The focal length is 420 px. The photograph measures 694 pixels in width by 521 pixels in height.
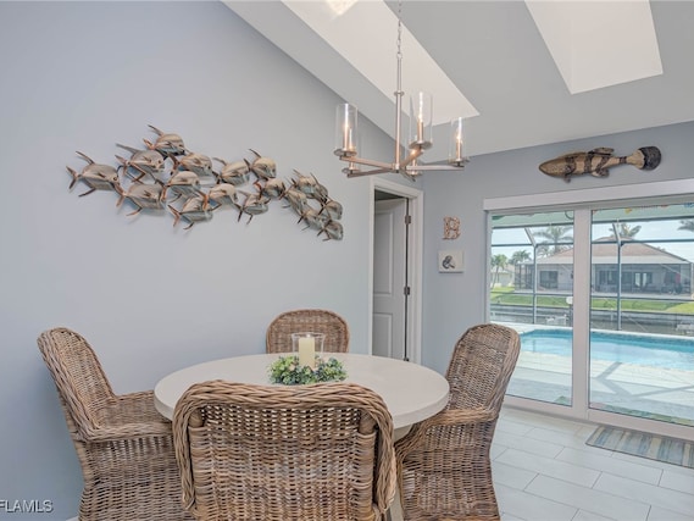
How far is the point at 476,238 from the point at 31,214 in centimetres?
335

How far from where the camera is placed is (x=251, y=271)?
2773 millimetres

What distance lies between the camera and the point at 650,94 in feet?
8.81

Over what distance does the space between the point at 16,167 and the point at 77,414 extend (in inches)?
44.3

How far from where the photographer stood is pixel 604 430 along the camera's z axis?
3.31m

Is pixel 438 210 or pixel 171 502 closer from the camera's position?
pixel 171 502

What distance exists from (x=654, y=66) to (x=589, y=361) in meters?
2.29

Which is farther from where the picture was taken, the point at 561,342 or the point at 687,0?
the point at 561,342

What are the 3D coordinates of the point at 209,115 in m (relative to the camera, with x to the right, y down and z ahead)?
(-0.83, -0.88, 2.54)

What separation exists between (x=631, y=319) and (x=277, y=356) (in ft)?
9.56

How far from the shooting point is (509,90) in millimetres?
2923

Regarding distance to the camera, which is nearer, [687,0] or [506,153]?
[687,0]

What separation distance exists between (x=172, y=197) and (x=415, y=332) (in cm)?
274

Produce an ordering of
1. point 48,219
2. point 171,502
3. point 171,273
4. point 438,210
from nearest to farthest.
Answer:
point 171,502 < point 48,219 < point 171,273 < point 438,210

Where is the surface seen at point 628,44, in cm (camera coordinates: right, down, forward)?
(178, -136, 258)

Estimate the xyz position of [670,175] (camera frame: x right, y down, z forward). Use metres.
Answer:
(2.35, -0.62, 2.96)

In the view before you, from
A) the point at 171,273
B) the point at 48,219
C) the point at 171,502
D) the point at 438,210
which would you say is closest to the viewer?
the point at 171,502

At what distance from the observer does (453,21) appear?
2.45m

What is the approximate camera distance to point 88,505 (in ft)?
4.98

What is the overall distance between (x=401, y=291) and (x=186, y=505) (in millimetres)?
3480

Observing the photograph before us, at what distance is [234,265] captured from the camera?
2678mm

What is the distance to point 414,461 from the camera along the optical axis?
170 centimetres

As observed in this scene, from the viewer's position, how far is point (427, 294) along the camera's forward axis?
4263mm
